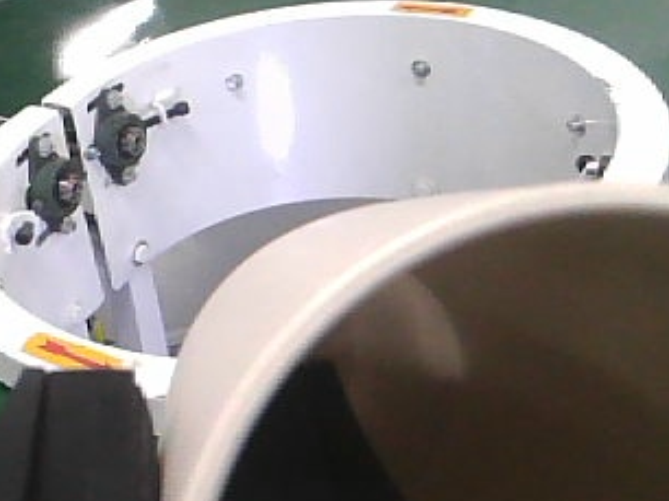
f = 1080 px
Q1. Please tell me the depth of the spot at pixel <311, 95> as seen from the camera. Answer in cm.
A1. It's 116.5 centimetres away.

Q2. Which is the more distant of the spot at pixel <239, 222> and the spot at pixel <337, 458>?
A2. The spot at pixel <239, 222>, by depth.

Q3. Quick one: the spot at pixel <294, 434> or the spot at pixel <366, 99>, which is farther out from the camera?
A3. The spot at pixel <366, 99>, it's more distant.

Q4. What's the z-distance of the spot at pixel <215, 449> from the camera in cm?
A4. The spot at pixel <215, 449> sits about 9.8 centimetres away.

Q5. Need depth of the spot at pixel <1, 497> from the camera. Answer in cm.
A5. It's about 9.3 centimetres away.

